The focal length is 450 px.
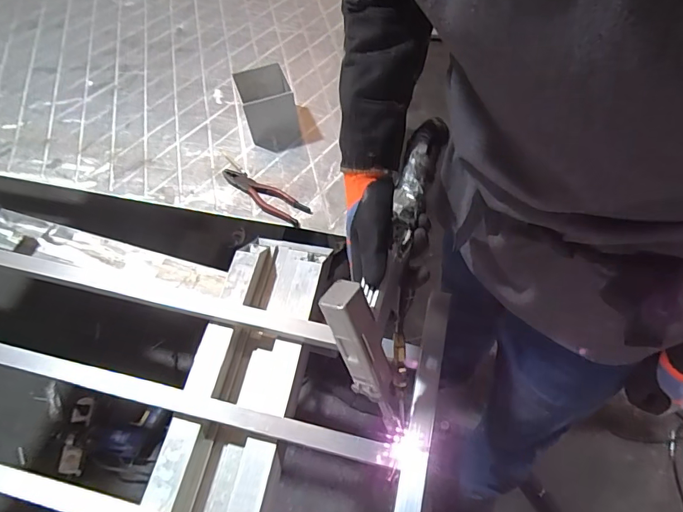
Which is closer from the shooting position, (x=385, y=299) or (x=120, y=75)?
(x=385, y=299)

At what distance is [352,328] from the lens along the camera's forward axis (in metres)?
0.442

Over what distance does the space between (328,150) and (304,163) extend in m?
0.058

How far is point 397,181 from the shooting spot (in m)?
0.528

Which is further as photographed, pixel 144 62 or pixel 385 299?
pixel 144 62

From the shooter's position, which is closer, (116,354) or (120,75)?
(120,75)

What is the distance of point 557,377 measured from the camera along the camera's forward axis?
567mm

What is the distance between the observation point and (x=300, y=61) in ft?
3.471

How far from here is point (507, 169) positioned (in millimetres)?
361

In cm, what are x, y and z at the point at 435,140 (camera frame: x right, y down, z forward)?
(11.9, -14.6, 55.4)

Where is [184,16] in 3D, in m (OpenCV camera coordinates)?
(-0.406, -0.626, 1.167)

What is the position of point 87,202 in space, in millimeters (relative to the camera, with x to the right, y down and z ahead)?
(-672, -143, 1227)

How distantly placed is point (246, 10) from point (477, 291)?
37.96 inches

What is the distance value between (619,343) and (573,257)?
122 mm

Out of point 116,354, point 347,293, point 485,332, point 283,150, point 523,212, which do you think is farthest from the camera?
point 116,354

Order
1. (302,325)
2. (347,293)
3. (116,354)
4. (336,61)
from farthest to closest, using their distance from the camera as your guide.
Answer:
(116,354)
(336,61)
(302,325)
(347,293)

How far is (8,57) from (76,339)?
0.765 meters

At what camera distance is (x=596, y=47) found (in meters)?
0.202

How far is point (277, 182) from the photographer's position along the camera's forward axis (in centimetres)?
86.7

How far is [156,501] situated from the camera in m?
0.580

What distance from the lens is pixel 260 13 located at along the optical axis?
1.161 metres

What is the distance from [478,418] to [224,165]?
832 millimetres

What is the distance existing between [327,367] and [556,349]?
32.43 inches
